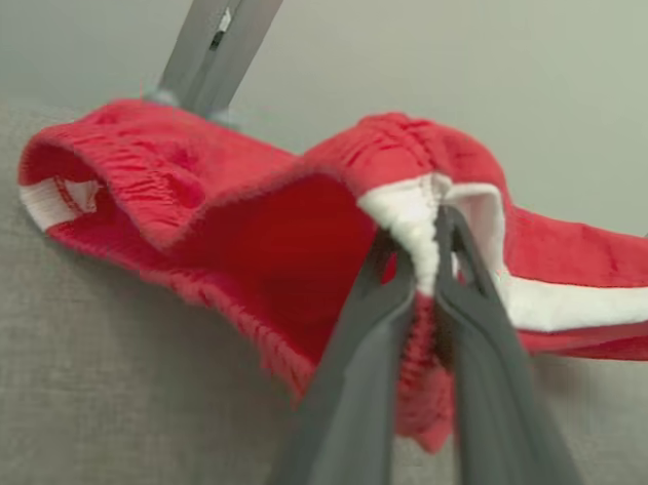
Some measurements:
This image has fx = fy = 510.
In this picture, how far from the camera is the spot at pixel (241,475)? Somewhere near 16.7 cm.
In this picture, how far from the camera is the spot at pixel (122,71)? Somewhere near 55.8 cm.
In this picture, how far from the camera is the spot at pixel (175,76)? Somewhere near 57.3 cm.
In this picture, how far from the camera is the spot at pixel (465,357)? Somewhere near 7.0 cm.
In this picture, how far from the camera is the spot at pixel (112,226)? Somewhere near 20.5 cm.
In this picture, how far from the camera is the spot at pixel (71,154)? Somewhere near 20.4 cm.
